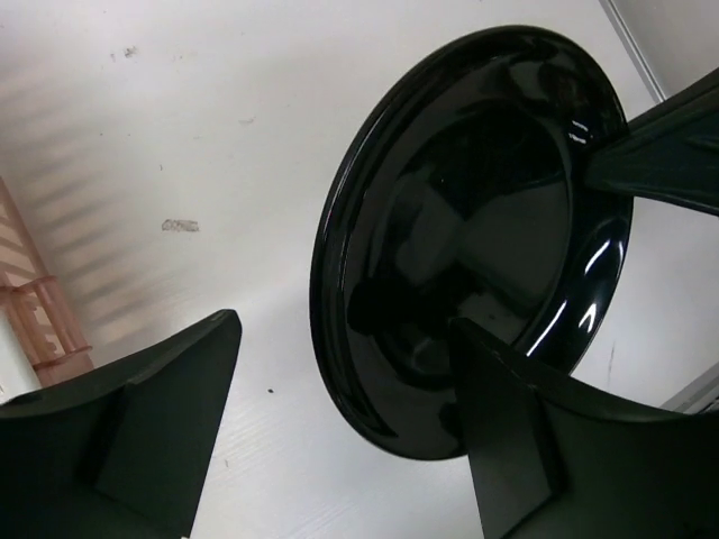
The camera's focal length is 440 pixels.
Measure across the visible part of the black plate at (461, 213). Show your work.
Real size ≈ 14.5 cm
Opposite edges: (400, 454), (541, 31)
Apparent size = sqrt((541 - 400)^2 + (454 - 31)^2) = 446 px
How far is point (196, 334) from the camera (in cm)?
12.0
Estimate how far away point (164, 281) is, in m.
0.376
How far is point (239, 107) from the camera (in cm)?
41.2
